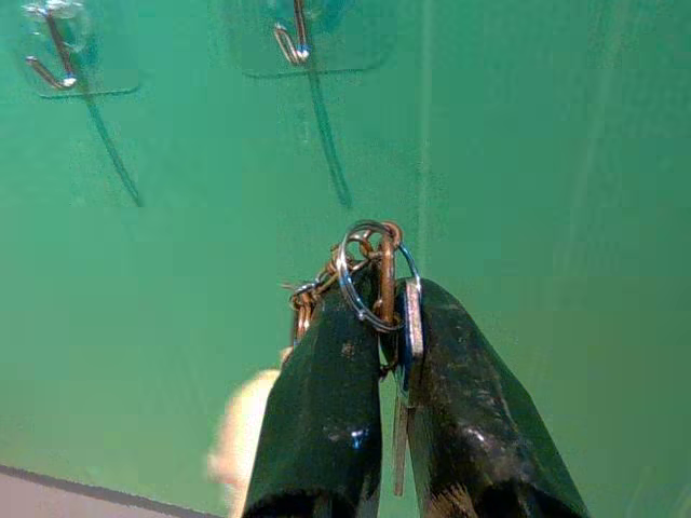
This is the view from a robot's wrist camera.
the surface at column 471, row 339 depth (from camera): 2.9 in
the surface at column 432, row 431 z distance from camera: 2.6 in
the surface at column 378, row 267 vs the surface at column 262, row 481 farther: the surface at column 378, row 267
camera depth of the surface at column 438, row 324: 3.0 in
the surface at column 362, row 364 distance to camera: 2.7 in
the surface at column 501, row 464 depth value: 2.2 in
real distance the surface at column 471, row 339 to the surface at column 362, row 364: 0.7 in
